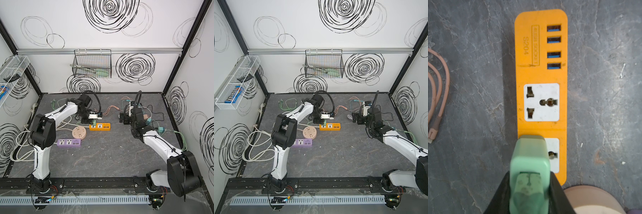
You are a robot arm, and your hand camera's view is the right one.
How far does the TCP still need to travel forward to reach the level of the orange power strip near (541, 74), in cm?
5.3 cm along the approach axis.
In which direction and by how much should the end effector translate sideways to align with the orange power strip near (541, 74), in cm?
Should be 1.2 cm to the right.
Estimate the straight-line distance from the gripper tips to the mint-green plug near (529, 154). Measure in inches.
The gap is 1.1 in.
